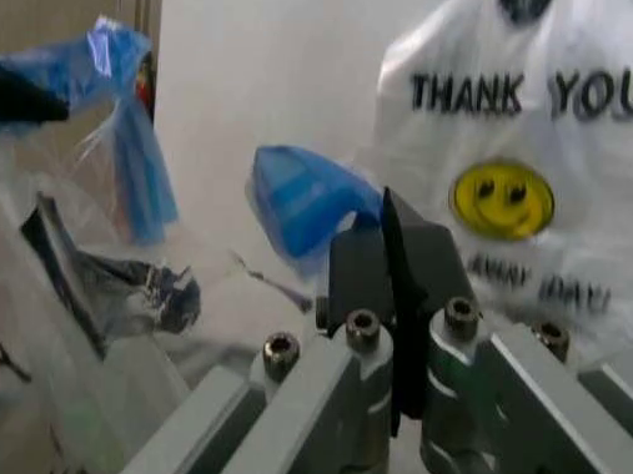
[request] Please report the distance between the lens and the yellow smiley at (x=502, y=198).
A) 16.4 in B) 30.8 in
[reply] A)
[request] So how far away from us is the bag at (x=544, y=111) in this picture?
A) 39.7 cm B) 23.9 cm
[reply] A)
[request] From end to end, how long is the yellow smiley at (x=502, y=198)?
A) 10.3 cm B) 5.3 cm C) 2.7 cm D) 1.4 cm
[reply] A)
